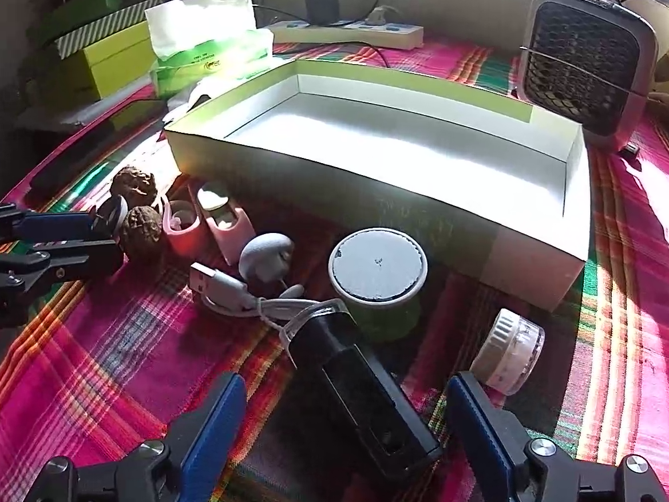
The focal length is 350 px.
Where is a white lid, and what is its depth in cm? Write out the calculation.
Location: (379, 268)
Opposite edges: (328, 269), (427, 266)
Span in pixels = sqrt((427 - 328)**2 + (269 - 266)**2) = 99 px
Physical span ~ 3.4 cm
Depth = focal length * physical span / span in pixels = 350 * 3.4 / 99 = 12.0 cm
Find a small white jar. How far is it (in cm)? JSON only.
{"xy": [509, 353], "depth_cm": 10.4}
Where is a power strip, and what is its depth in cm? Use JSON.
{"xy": [381, 35], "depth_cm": 38.7}
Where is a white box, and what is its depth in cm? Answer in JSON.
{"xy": [483, 175], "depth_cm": 19.7}
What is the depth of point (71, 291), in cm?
16.0
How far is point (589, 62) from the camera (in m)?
0.18
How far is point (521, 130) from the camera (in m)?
0.21
